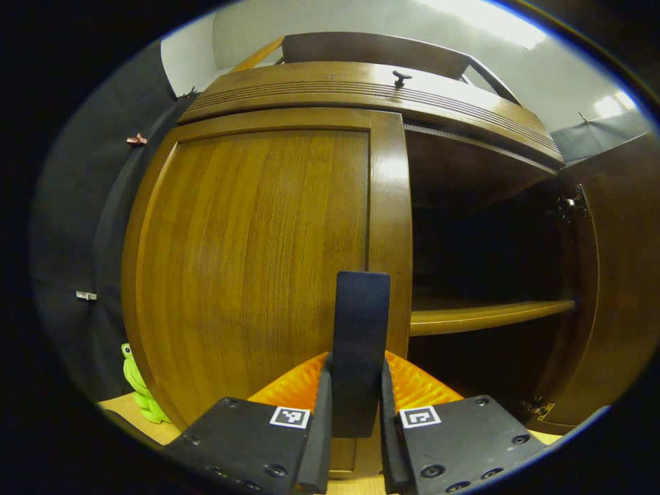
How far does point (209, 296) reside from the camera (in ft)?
0.481

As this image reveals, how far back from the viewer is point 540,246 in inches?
9.43

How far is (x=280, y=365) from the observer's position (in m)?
0.136

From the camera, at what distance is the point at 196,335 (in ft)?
0.462

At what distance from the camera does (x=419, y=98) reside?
0.600ft

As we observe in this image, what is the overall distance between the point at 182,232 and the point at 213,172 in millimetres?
63

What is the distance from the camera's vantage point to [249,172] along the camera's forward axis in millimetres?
164

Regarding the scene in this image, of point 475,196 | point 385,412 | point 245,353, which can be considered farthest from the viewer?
point 475,196

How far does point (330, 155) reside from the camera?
6.58 inches

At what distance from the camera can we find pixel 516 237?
0.987 feet

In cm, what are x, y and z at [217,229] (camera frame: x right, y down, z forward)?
(-8.8, -1.5, 15.6)

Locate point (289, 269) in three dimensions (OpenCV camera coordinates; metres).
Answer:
(-0.028, 0.017, 0.149)

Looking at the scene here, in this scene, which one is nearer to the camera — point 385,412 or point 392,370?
point 385,412

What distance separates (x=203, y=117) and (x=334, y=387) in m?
0.321

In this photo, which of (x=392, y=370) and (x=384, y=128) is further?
(x=384, y=128)

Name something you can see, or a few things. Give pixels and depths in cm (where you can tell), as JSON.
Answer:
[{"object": "dark upright handle", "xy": [361, 302], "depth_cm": 11.4}, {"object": "green toy", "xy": [139, 384]}, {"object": "brown wooden shoe cabinet", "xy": [369, 86], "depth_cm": 18.8}]

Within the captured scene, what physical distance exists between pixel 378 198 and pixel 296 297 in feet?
0.329

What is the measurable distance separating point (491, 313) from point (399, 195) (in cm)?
16.4
